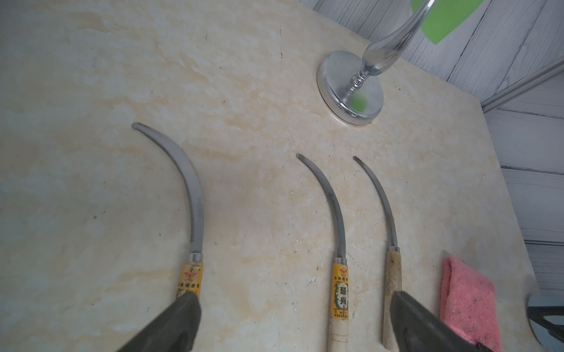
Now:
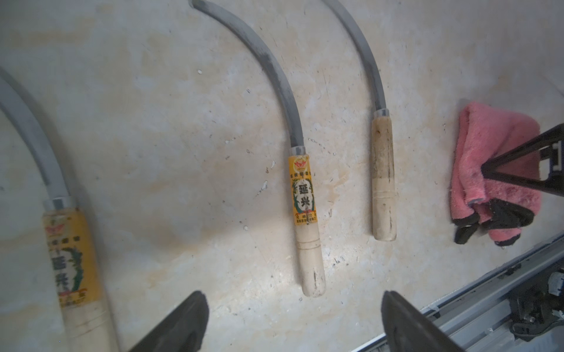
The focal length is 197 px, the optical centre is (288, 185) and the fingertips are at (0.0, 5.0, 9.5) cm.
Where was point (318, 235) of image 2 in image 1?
[347, 331]
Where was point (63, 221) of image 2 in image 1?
[196, 271]
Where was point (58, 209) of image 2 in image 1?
[195, 261]
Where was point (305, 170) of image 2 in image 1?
[346, 276]
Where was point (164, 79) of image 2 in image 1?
[272, 192]
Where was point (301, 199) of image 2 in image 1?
[341, 298]
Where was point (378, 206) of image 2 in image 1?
[389, 319]
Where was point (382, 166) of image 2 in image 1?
[393, 287]
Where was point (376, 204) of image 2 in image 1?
[387, 317]
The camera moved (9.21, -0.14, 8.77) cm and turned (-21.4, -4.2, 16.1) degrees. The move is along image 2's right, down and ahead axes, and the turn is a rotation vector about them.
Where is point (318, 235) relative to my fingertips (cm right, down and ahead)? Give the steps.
Match in image 1: (347, 331)
Lens distortion: small
Corrected for the turn = (347, 331) rotated by (21.4, 4.2, -16.1) degrees = (376, 222)
Disparity in x = 376 − 318 = 58 px
Pixels from centre = 376 − 288 = 88 px
Depth = (focal length × move right − pixels from centre × move ahead) / disparity = (197 × 9.21 − 88 × 8.77) / 58 = (1814.37 − 771.76) / 58 = 1042.61 / 58 = 18.0 cm
Right of the camera ≈ 2.7 cm
Down from the camera ≈ 4.2 cm
From the fingertips = (right, down, depth) − fingertips = (2.7, 4.2, 18.0) − (0.0, 5.0, 9.5) = (2.7, -0.8, 8.5) cm
Between the fingers? no
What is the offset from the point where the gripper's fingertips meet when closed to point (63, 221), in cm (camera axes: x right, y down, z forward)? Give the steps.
Match in image 1: (196, 271)
Lens distortion: small
Corrected for the turn = (196, 271) rotated by (21.4, 4.2, -16.1) degrees = (235, 209)
Disparity in x = 235 − 63 = 172 px
Pixels from centre = 235 − 288 = -53 px
Depth = (focal length × move right − pixels from centre × move ahead) / disparity = (197 × 9.21 − (-53) × 8.77) / 172 = (1814.37 − (-464.81)) / 172 = 2279.18 / 172 = 13.3 cm
Right of the camera ≈ -15.3 cm
Down from the camera ≈ 2.2 cm
From the fingertips = (right, down, depth) − fingertips = (-15.3, 2.2, 13.3) − (0.0, 5.0, 9.5) = (-15.3, -2.8, 3.8) cm
Between the fingers? no
